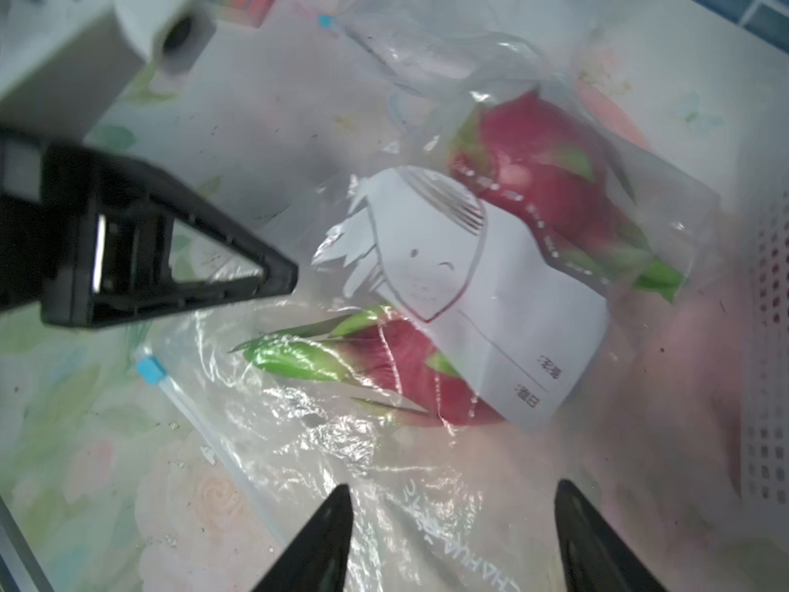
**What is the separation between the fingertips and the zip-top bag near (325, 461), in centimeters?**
About 17.5 centimetres

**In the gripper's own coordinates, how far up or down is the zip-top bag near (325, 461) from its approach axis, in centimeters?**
11.1 centimetres down

